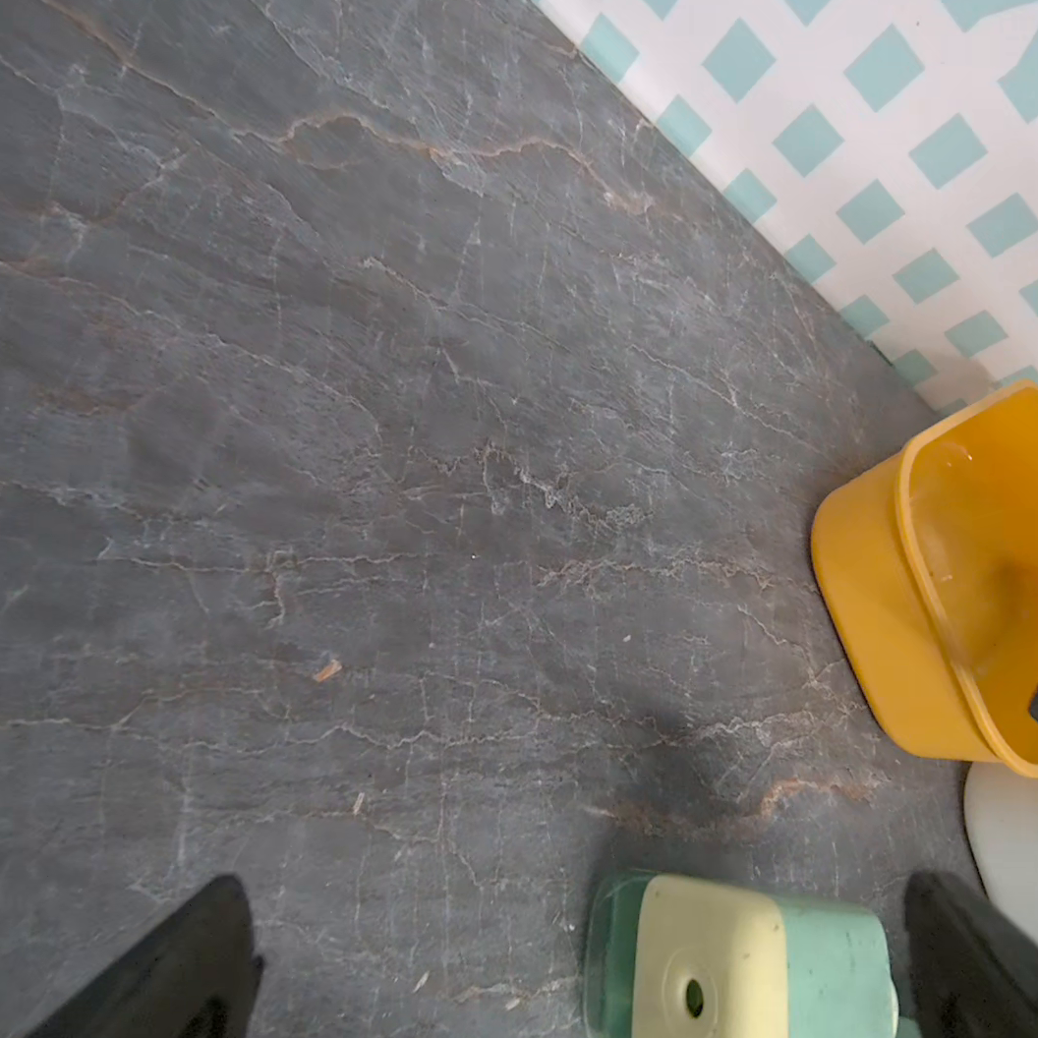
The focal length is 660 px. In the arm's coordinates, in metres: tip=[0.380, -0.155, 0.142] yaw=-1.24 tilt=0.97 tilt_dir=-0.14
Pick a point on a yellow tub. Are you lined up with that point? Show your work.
Yellow tub: at (952, 541)
Going straight down, the gripper lands at: (332, 863)
Gap right in the image ≈ 0.378 m
Gap up in the image ≈ 0.171 m
Image right, in the arm's axes = (cos(yaw), sin(yaw)) = (cos(-1.24), sin(-1.24)) = (0.325, -0.946)
Image up, in the arm's axes = (-sin(yaw), cos(yaw)) = (0.946, 0.325)
Move = gap right × image right + gap up × image up = 0.378 × (0.325, -0.946) + 0.171 × (0.946, 0.325) = (0.285, -0.302) m
Target = tip + move = (0.380, -0.155) + (0.285, -0.302) = (0.665, -0.457) m
Length of the move = √(0.285² + (-0.302)²) = 0.415 m
Lined up (within 0.02 m)? 0.415 ≥ 0.02, so no
